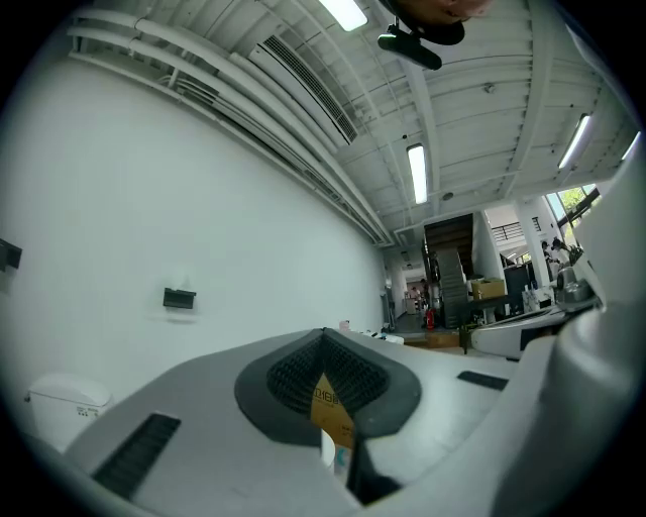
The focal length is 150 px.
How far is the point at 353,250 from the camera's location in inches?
111.71

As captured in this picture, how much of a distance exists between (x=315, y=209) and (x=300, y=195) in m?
0.314

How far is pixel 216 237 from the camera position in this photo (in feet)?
3.085

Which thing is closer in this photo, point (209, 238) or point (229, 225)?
point (209, 238)

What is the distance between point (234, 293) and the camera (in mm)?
963

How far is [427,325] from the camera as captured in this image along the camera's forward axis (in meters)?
2.850

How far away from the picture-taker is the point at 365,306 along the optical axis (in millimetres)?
2753

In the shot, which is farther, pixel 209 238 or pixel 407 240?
pixel 407 240

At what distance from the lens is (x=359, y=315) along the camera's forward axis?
2.448 meters

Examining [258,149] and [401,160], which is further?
[401,160]

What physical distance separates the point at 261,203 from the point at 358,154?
155.2 cm

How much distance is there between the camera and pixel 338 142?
1477 millimetres

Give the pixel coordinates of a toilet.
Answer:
(61, 398)

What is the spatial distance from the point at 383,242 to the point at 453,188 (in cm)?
221.4

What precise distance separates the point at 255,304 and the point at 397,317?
13.526ft

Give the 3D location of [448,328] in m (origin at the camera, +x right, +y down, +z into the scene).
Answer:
(2.679, 1.530, 2.440)

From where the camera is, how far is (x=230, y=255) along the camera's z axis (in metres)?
1.003

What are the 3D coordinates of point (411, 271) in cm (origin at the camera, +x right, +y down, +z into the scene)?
(272.2, 46.6, 414.6)
